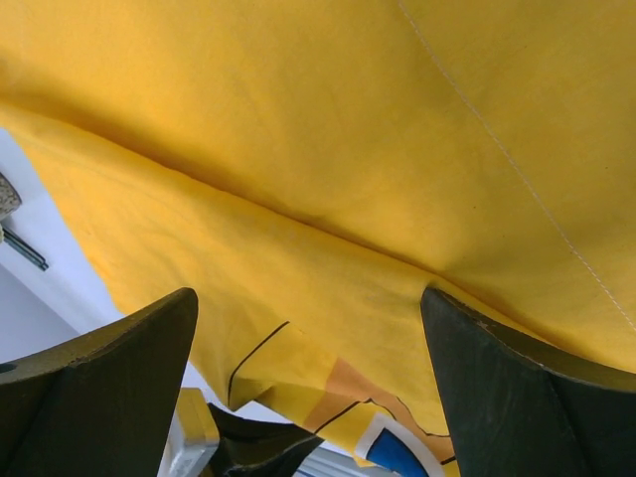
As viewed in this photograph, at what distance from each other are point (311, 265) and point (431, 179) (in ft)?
0.218

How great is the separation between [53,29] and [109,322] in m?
0.458

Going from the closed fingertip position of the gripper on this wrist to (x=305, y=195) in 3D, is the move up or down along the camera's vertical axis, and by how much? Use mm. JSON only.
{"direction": "up", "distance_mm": 39}

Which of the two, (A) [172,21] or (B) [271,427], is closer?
(A) [172,21]

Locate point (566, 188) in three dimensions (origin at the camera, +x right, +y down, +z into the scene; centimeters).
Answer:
(6.6, -1.4, 10.2)

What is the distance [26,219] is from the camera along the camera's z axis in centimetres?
41.2

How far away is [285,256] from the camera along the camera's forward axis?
0.171 m

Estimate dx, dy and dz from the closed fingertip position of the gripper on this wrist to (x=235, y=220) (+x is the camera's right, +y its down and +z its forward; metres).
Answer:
(-0.034, -0.030, 0.026)

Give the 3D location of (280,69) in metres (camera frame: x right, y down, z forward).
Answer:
(-0.012, -0.055, 0.123)

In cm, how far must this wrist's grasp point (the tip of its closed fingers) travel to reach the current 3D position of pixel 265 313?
8.8

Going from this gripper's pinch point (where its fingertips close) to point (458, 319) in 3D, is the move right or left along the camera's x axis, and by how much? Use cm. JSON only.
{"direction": "right", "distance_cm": 4.5}

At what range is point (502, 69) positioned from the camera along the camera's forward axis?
92mm

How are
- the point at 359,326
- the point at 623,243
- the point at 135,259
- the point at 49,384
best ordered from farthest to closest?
the point at 135,259 → the point at 359,326 → the point at 623,243 → the point at 49,384

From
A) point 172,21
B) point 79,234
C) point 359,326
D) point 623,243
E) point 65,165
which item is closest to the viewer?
point 623,243

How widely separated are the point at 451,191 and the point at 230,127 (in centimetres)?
8.8

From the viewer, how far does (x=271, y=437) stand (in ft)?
0.977

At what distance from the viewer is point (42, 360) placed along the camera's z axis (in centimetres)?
8.0

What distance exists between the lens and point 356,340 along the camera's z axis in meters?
0.183

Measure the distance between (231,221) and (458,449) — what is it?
0.407 ft

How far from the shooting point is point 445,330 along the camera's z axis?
0.411ft

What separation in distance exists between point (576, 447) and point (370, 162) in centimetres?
9.3

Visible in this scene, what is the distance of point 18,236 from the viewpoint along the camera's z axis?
0.486 meters

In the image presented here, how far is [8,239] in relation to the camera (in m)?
0.503

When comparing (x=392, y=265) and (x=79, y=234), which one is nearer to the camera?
(x=392, y=265)

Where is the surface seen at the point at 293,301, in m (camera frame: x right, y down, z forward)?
(-0.012, 0.029, 0.190)

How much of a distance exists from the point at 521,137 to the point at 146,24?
133 mm

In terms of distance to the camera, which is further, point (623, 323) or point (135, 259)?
point (135, 259)
